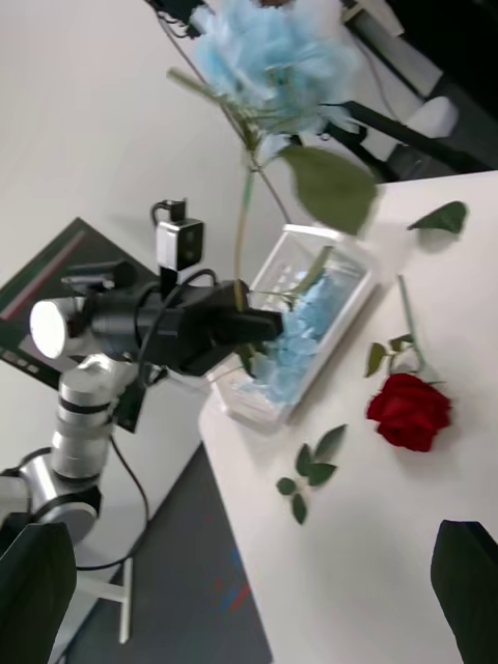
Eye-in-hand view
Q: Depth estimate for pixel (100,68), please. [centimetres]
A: 202.7 cm
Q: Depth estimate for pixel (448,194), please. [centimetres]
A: 66.6 cm
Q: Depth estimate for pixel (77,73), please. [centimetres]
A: 200.8 cm
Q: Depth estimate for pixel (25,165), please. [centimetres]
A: 206.6 cm
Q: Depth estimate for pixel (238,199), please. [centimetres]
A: 239.1 cm
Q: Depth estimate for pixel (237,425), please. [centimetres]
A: 91.6 cm
